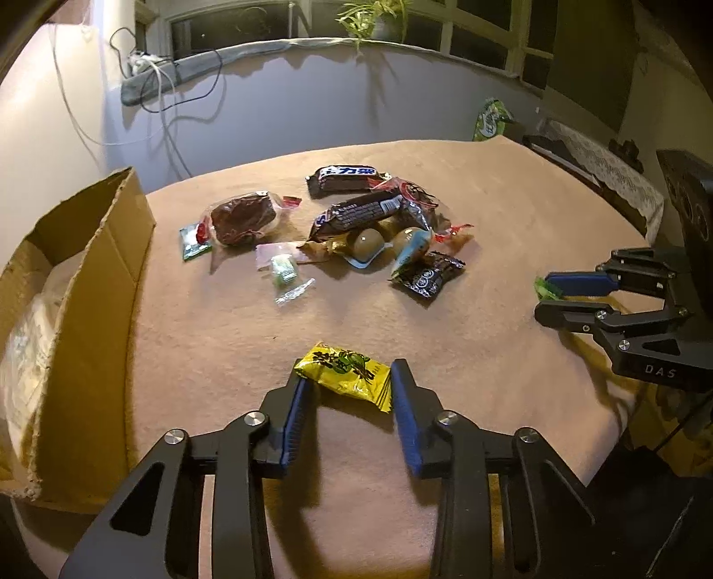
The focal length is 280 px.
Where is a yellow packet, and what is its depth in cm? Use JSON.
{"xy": [346, 374], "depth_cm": 10.9}
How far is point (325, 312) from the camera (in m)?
0.151
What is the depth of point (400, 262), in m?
0.157
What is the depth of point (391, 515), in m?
0.082
